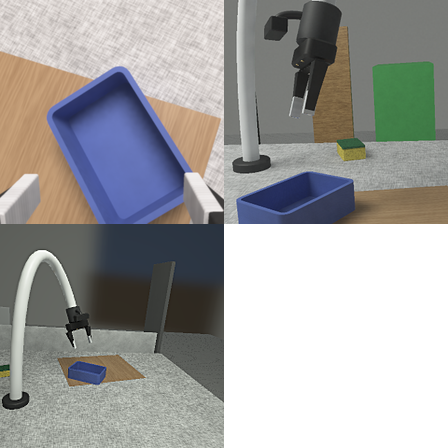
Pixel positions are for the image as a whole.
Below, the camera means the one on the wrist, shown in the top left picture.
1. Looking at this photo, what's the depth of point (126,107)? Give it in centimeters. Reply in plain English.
Somewhere near 29.3 cm.
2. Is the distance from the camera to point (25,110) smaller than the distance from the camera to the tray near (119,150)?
No
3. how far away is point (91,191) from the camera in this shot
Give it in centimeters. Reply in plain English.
It's 24.7 cm away.
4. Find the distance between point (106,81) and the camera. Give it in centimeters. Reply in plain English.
26.4 cm or so.
